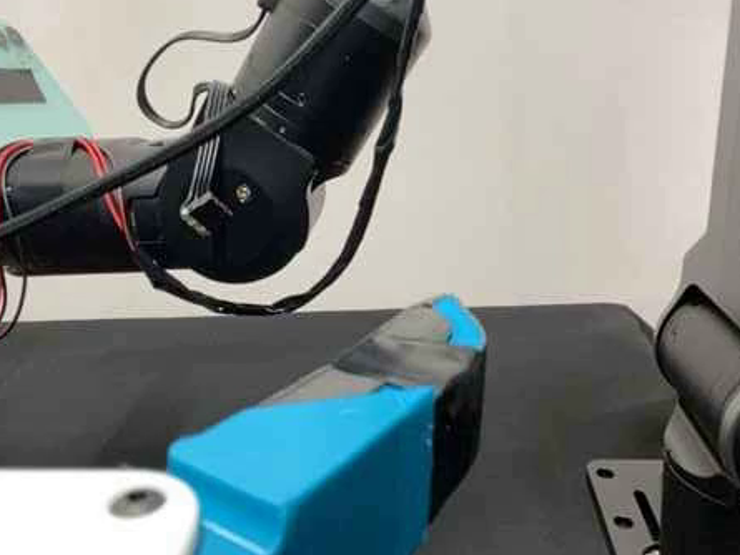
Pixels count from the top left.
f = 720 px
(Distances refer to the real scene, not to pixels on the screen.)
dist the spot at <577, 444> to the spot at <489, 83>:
13.6 inches
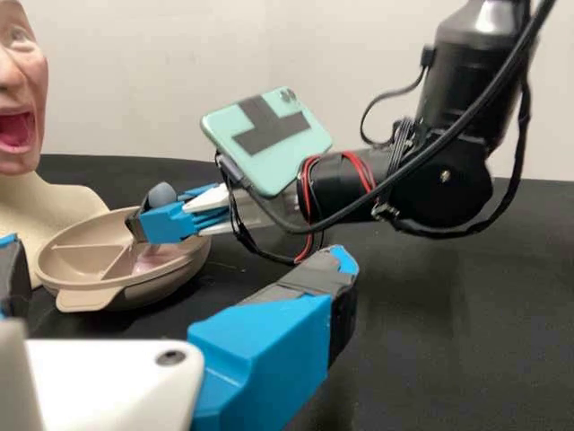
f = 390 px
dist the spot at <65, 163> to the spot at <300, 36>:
21.4 inches
